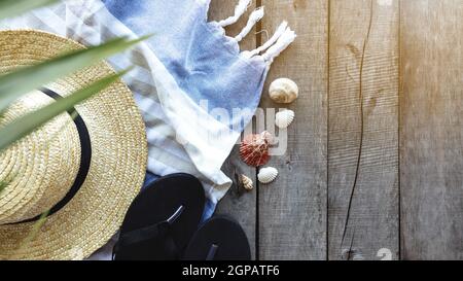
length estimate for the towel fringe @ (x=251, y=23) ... 0.06 meters
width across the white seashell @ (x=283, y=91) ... 0.05 meters
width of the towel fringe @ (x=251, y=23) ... 0.01 meters
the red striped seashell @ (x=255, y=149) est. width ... 0.05 meters
